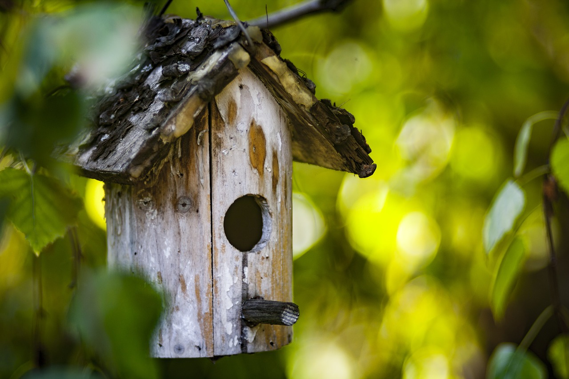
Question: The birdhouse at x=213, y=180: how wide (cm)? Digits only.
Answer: 19.8

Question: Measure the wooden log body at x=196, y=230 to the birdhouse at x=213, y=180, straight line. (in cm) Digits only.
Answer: 3.7

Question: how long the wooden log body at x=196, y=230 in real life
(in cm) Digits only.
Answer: 20.1

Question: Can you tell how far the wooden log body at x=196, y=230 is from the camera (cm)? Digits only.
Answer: 49.0

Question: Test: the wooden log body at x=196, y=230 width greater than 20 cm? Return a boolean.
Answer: False

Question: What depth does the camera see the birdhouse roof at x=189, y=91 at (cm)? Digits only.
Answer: 45.3

